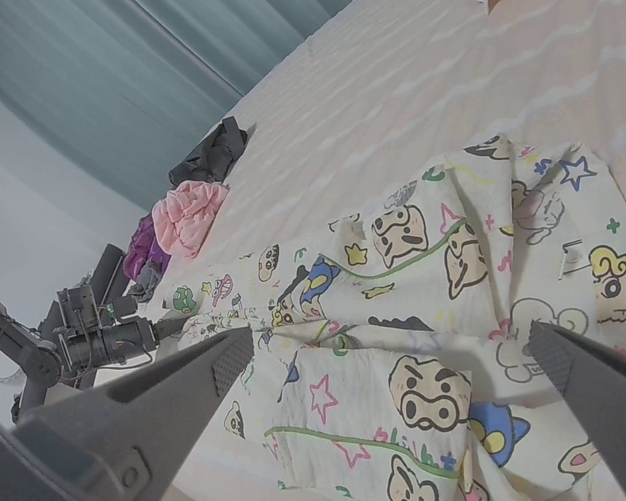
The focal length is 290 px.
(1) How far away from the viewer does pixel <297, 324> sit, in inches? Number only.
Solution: 10.5
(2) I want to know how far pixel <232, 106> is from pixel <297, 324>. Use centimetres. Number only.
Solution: 180.0
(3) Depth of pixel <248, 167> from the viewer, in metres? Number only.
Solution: 0.648
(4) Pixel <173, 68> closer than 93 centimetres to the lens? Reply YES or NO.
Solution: NO
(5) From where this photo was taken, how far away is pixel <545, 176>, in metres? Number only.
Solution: 0.147
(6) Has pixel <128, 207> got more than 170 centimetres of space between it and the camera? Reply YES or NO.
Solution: YES
